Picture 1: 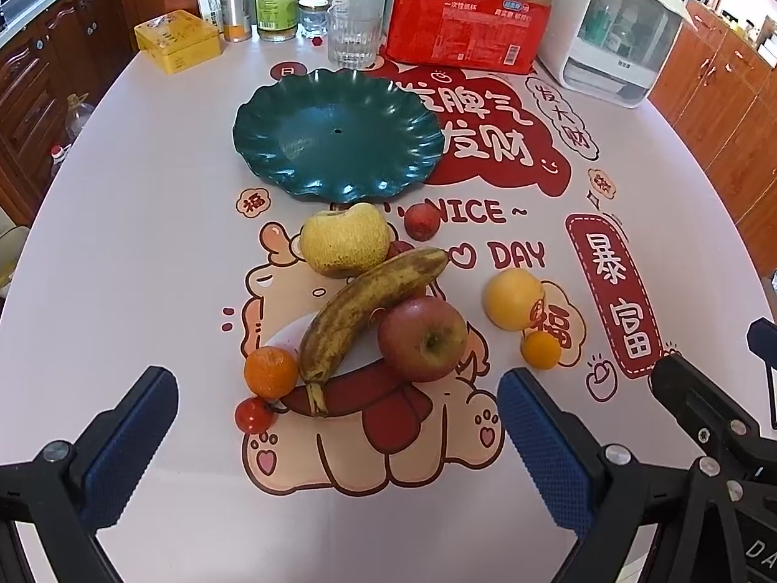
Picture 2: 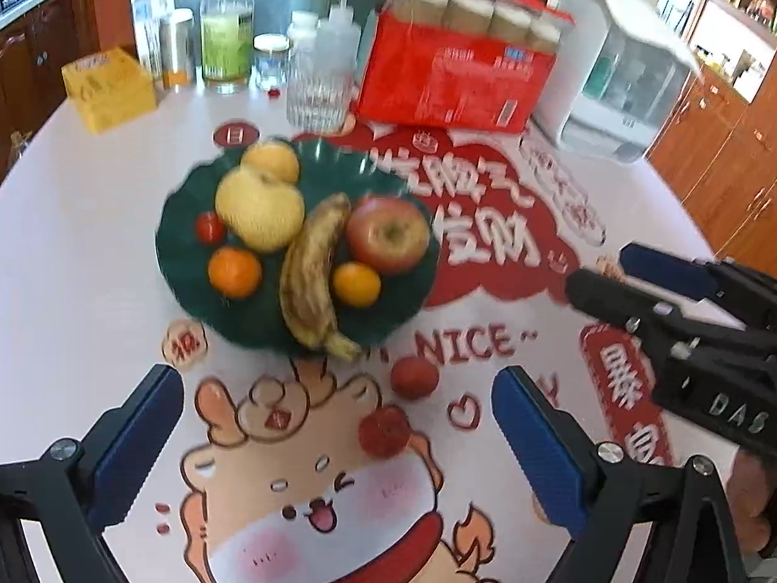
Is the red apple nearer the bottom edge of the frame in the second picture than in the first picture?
No

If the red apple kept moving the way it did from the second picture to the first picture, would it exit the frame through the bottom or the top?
The bottom

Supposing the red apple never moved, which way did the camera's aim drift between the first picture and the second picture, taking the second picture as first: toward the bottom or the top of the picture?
The top

